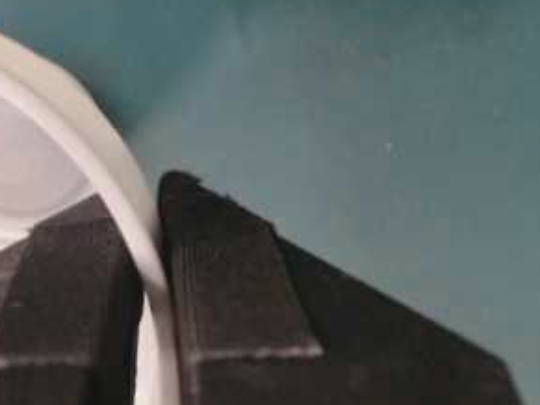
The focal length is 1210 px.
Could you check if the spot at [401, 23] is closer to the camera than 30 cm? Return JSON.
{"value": true}
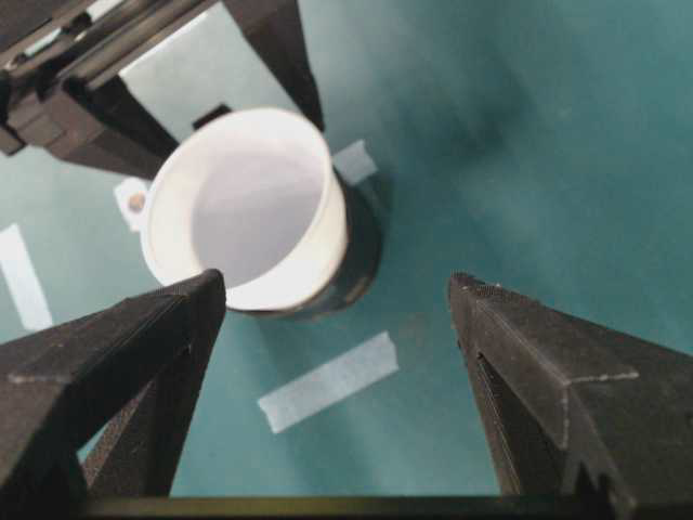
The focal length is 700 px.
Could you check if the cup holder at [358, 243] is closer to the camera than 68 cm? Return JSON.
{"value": true}
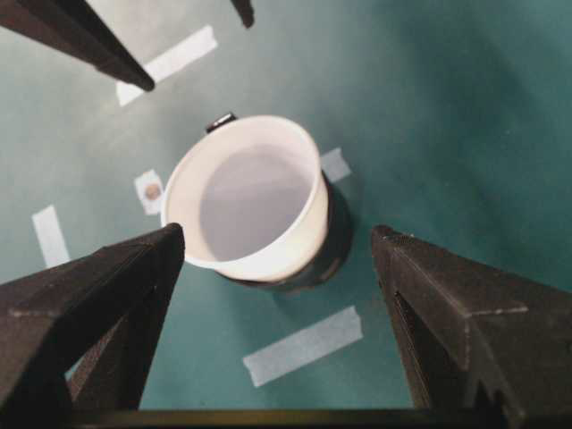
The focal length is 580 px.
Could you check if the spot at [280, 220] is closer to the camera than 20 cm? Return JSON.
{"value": false}
